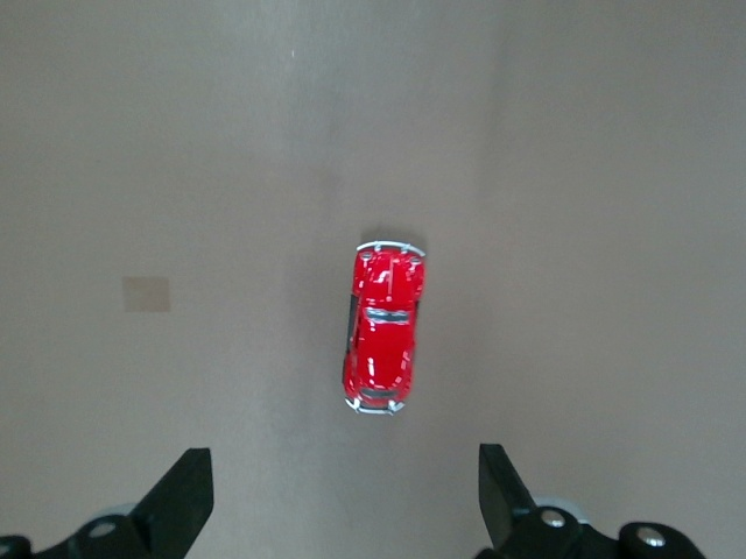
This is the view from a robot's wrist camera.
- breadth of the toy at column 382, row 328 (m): 0.041
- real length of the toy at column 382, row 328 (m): 0.115
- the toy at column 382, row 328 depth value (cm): 27.6
